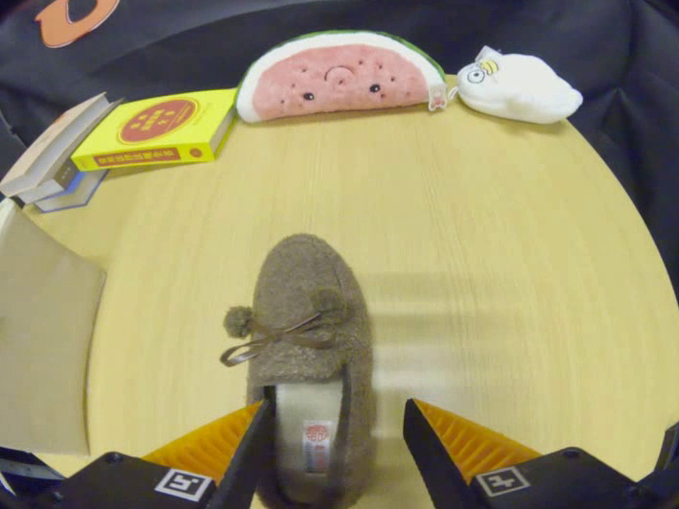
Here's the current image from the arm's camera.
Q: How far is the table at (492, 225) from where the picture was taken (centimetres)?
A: Looks like 29.9 centimetres.
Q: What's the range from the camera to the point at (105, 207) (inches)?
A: It's roughly 14.3 inches from the lens.
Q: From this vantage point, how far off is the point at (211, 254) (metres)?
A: Estimated at 0.298 metres.
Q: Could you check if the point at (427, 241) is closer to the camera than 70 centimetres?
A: Yep
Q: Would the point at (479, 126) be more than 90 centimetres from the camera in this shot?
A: Nope
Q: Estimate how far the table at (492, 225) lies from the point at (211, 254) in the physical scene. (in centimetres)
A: 29.4 centimetres or so.
